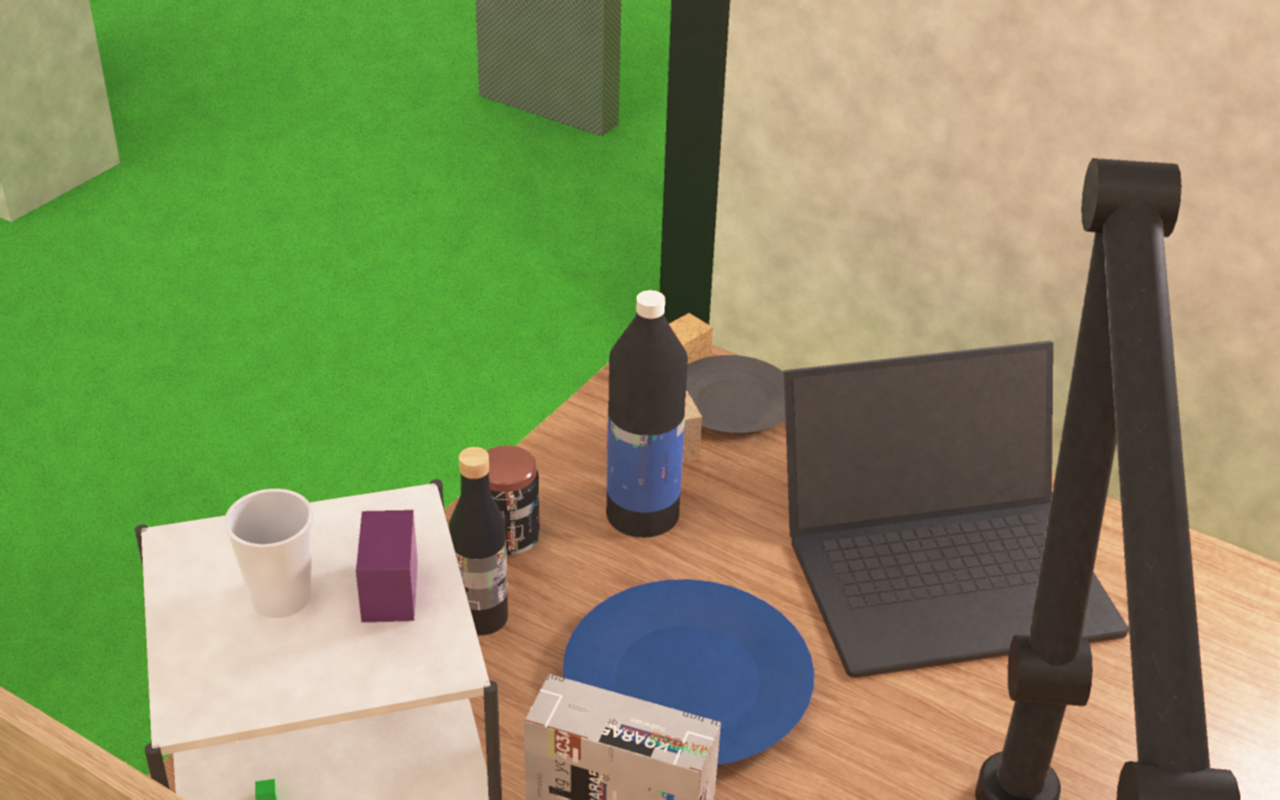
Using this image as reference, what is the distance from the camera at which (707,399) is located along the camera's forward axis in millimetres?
2128

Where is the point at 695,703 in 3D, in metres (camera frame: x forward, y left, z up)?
(1.713, -0.058, -0.320)

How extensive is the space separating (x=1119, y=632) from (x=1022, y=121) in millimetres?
639

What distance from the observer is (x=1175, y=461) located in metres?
1.19

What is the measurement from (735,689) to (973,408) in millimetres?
457

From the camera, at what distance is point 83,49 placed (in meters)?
4.01

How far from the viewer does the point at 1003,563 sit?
1.88 meters

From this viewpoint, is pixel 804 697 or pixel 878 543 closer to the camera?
pixel 804 697

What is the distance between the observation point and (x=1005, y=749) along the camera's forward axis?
157.5 cm

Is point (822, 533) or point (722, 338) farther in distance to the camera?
point (722, 338)

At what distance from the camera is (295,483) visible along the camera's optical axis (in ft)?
10.73

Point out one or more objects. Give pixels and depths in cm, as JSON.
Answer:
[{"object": "jar", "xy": [516, 495], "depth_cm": 183.0}, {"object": "cup", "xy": [274, 564], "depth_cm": 132.5}]

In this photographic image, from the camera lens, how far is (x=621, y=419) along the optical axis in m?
1.82

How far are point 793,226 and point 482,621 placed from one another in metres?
0.81

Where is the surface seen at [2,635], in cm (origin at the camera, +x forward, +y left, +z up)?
(292.2, 114.5, -42.3)

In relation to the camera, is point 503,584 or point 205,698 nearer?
point 205,698

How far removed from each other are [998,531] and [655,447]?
0.43 metres

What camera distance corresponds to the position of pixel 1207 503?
7.055ft
